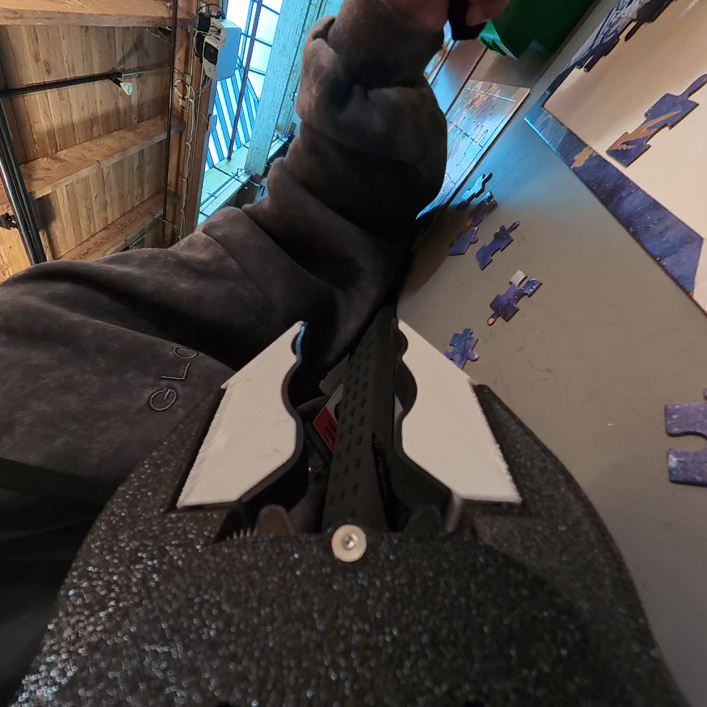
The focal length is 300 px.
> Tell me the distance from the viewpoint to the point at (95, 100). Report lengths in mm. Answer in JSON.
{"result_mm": 3282}
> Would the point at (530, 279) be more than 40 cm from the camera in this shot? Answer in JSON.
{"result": false}
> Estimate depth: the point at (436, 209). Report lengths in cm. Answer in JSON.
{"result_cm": 40.9}
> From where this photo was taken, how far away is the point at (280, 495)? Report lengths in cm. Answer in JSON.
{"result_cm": 7.0}
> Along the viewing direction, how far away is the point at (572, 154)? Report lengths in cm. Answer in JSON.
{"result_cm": 21.0}
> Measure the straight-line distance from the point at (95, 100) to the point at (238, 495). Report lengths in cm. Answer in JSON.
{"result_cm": 513.9}
